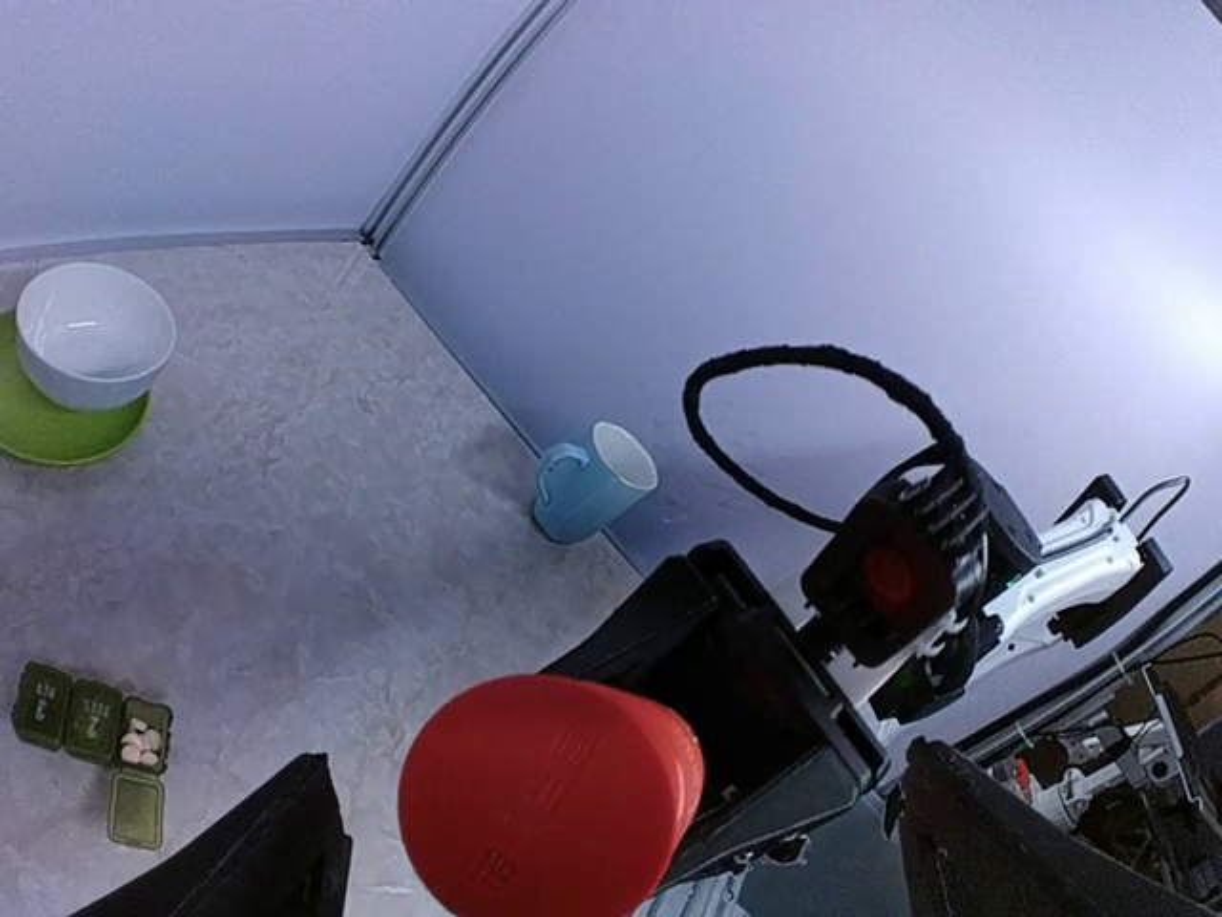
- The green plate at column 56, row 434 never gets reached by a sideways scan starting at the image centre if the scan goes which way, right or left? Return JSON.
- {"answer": "right"}
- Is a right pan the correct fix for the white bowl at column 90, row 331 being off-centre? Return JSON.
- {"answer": "no"}
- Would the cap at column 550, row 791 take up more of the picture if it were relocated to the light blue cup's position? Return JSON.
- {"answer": "no"}
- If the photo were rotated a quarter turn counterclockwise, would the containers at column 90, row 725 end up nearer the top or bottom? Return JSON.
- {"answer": "bottom"}
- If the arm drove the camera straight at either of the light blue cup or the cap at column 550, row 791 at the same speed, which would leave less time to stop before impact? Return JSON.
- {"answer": "the cap"}
